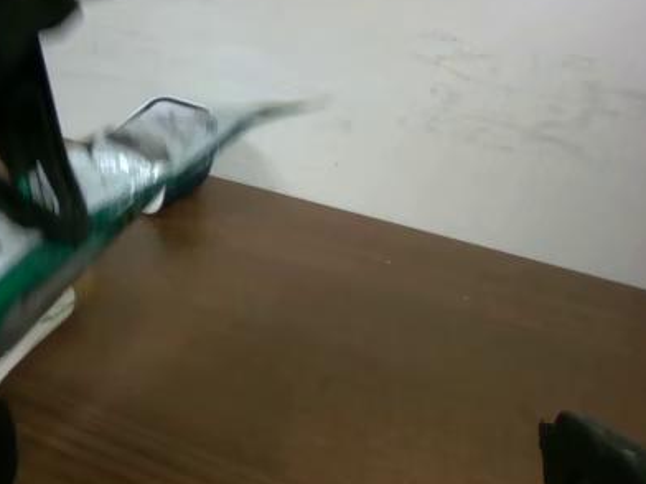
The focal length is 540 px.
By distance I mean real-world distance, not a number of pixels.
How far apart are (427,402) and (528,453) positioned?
6.8cm

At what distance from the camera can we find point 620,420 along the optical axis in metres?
0.412

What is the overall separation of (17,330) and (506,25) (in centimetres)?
51.0

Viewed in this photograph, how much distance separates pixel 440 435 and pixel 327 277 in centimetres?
18.7

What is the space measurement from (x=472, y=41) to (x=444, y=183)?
150 mm

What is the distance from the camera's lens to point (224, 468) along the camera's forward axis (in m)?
0.291

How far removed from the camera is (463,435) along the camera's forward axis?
1.178ft

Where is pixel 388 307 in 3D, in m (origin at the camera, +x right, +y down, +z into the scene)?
(0.056, 0.057, 0.478)

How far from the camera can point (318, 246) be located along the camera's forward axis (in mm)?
551

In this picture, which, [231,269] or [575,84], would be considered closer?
[231,269]

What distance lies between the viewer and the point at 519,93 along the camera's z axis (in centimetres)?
56.2

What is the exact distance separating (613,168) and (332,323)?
13.85 inches

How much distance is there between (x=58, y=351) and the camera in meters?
0.339

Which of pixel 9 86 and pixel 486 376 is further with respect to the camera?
pixel 486 376

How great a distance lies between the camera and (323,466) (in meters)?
0.309

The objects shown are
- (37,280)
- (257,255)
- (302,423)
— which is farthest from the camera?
(257,255)

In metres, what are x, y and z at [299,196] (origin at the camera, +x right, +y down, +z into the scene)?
(-0.031, -0.055, 0.653)

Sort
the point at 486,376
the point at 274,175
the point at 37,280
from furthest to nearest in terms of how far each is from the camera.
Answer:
1. the point at 274,175
2. the point at 486,376
3. the point at 37,280

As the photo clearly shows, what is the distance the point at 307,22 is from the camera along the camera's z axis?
56.6 centimetres

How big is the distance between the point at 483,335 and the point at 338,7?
13.91 inches

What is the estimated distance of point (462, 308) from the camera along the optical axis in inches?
19.82

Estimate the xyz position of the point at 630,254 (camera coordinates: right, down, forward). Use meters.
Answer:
(0.331, 0.013, 0.615)

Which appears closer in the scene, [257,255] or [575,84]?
[257,255]
